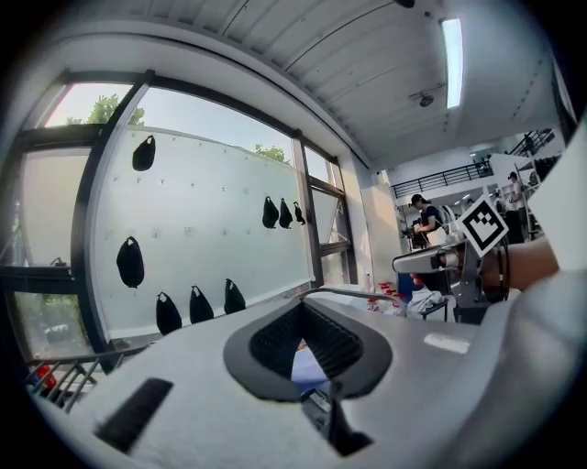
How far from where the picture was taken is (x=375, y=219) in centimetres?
180.7

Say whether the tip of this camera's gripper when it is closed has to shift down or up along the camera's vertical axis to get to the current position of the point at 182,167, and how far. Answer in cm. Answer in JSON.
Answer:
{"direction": "up", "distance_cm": 47.0}

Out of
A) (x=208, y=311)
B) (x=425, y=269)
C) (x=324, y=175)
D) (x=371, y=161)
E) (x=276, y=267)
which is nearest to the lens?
(x=425, y=269)

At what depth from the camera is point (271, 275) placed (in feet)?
3.52

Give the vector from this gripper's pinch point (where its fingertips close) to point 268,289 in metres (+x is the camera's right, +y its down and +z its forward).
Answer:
(-0.243, 0.406, 0.919)

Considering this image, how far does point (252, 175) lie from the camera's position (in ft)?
3.57

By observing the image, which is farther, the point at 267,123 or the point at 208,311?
the point at 267,123

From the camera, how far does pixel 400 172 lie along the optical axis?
588.2 cm

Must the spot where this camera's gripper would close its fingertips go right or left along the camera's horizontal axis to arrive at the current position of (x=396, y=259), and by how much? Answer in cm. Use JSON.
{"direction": "right", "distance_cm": 17.0}

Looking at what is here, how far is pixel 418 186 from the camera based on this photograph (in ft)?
17.64

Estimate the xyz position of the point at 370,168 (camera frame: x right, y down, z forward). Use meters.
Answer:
(1.698, -1.491, 2.894)

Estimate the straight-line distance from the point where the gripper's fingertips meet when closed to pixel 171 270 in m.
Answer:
0.88

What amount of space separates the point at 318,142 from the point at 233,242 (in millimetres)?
1823

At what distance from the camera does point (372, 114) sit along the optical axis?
1548 mm

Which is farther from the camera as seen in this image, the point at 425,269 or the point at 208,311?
the point at 208,311

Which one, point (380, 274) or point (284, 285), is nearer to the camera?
point (284, 285)

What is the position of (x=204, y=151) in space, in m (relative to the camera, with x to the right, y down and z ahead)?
(-0.678, -0.580, 0.814)

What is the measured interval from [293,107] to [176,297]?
1908 mm

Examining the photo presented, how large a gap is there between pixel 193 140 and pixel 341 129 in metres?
1.85

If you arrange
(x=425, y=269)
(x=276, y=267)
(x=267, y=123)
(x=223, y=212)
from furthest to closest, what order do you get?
(x=267, y=123)
(x=276, y=267)
(x=223, y=212)
(x=425, y=269)

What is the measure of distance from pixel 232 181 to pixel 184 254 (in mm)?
605

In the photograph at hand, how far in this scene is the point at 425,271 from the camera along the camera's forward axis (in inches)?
6.60

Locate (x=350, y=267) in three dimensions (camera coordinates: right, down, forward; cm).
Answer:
(81.9, 56.4, 204.1)

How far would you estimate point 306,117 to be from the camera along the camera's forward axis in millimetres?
1342

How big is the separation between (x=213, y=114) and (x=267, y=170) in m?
0.72

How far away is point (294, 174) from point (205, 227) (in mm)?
1078

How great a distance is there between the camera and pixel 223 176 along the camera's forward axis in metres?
0.90
